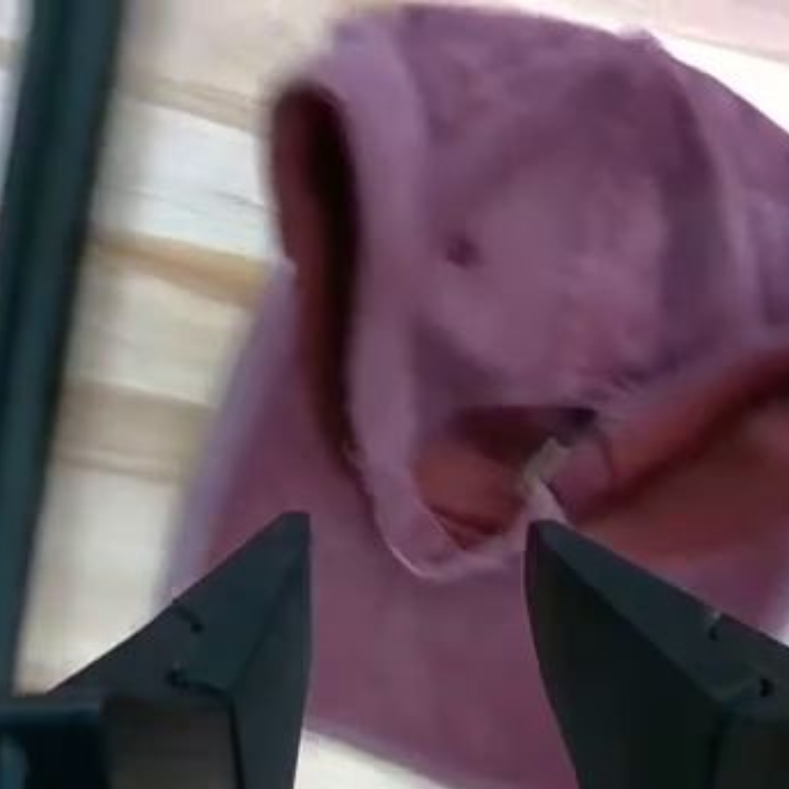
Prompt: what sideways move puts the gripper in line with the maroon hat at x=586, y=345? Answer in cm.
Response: right 6.0 cm

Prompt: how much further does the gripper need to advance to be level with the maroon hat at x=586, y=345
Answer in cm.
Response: about 13.3 cm

